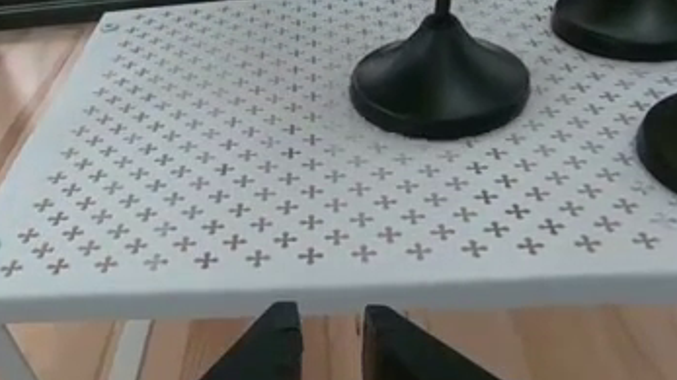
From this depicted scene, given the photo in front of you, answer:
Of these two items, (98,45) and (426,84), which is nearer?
(426,84)

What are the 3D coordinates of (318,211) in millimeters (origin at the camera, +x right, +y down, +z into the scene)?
(-7, 7, 206)

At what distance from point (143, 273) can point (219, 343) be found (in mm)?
155

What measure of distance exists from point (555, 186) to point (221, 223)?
107 mm

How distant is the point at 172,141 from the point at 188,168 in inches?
0.82

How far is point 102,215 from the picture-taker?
0.689ft

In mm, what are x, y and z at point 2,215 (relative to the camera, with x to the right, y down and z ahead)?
(-118, 9, 212)

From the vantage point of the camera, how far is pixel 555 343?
323 millimetres

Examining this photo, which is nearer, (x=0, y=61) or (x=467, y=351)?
(x=467, y=351)

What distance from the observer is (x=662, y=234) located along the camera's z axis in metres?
0.190

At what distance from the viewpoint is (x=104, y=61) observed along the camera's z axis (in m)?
0.299

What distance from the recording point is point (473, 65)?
239mm

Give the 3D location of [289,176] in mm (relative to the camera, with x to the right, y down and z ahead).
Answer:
(-18, -5, 222)

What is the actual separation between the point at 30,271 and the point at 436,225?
0.418 feet

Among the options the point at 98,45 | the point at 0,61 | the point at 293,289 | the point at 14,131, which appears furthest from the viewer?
the point at 0,61

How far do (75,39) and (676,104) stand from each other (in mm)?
584

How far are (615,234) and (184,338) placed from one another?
0.227 meters

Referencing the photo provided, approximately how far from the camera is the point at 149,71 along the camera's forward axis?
289 mm

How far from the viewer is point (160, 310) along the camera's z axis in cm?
18.3

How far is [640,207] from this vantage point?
200 millimetres

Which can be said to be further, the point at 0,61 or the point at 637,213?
the point at 0,61

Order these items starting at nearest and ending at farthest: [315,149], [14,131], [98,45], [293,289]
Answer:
1. [293,289]
2. [315,149]
3. [98,45]
4. [14,131]

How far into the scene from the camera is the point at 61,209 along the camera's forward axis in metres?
0.212
